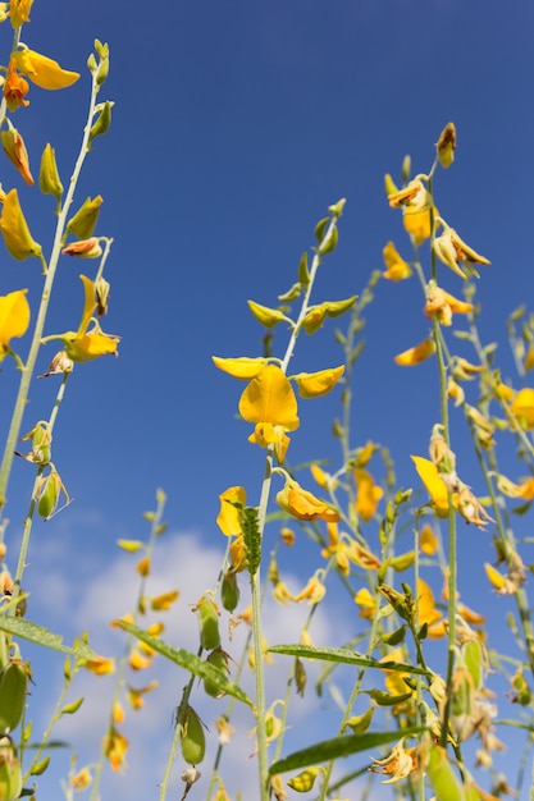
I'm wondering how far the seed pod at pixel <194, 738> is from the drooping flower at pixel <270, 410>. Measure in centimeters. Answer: approx. 11.8 centimeters
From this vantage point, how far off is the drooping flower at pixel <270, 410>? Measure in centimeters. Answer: approx. 35.9 centimeters
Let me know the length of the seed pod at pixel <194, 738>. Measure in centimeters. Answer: approx. 1.9 centimeters
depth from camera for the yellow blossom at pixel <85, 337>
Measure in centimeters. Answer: approx. 36.4 centimeters
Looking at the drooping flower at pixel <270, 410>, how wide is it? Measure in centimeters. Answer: approx. 2.1 centimeters
